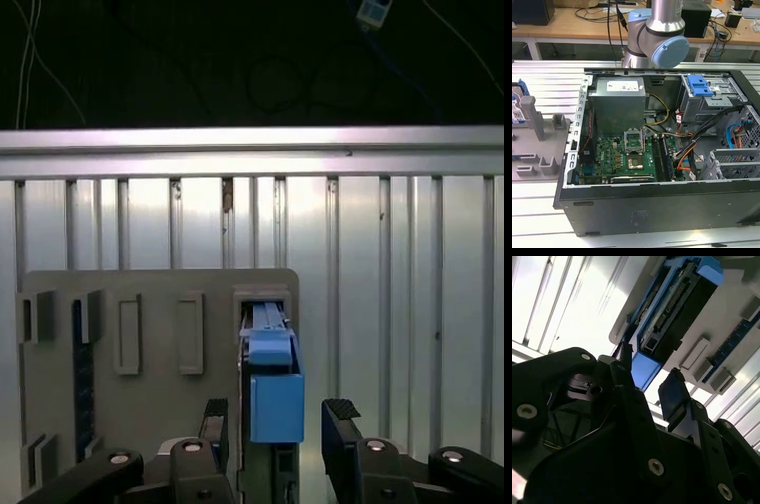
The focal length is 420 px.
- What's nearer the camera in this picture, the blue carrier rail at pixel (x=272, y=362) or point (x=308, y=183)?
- Of the two, the blue carrier rail at pixel (x=272, y=362) and point (x=308, y=183), the one nearest the camera is the blue carrier rail at pixel (x=272, y=362).
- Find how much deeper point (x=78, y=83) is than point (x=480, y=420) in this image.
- Compared with point (x=480, y=420), point (x=78, y=83) is farther from the lens by 81.5 centimeters.
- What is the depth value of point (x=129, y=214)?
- The distance between the lens and point (x=129, y=214) is 31.9 centimeters.
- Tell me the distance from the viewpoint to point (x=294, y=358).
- The z-distance from the camera to point (x=294, y=358) is 16.7 centimeters.
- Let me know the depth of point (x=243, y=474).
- The camera sees point (x=243, y=474) at a depth of 16.4 centimeters.
